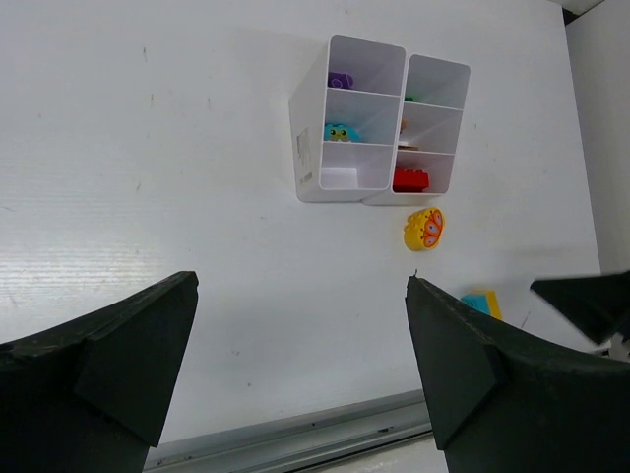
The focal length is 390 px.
[request] Looking at the gripper, is the glossy red brick at (410, 179) off to its left or its right? Reply in plain English.
[reply] Pretty sure it's right.
[request] How much distance separates the camera from the glossy red brick at (410, 179) (centimeters)? Reply in plain English.
[reply] Estimated at 50.1 centimeters.
